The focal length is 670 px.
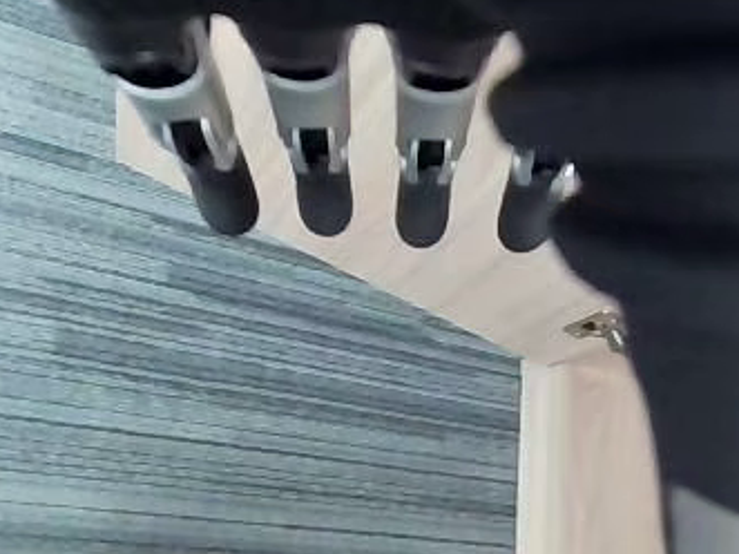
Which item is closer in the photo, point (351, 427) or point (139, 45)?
point (139, 45)

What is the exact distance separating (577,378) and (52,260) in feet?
1.582

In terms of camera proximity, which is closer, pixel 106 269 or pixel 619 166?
pixel 619 166

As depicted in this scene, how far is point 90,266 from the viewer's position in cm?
58.7

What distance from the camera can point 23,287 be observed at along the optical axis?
1.853 ft

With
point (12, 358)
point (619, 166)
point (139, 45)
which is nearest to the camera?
point (619, 166)

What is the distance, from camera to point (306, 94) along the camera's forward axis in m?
0.151

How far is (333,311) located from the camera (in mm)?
648

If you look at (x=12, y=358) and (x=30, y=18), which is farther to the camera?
(x=30, y=18)

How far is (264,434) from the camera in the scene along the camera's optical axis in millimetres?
587

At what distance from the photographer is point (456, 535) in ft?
2.020

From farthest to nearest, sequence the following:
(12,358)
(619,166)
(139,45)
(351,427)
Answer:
1. (351,427)
2. (12,358)
3. (139,45)
4. (619,166)

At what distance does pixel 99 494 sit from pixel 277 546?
0.148 meters

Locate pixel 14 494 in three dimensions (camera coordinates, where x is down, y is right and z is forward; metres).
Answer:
(0.164, -0.265, 0.511)

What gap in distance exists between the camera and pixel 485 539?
0.624 meters

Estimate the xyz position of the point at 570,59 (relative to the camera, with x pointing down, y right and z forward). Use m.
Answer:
(-0.017, 0.016, 0.054)

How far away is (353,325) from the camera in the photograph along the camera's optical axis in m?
0.651

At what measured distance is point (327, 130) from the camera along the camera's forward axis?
16.6 centimetres

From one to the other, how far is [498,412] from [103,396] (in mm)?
369

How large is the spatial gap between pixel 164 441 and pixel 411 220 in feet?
1.477

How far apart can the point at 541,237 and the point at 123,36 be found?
0.085 metres

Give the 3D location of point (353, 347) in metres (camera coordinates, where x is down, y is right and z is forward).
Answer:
(0.067, -0.015, 0.643)

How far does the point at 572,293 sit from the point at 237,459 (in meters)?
0.312
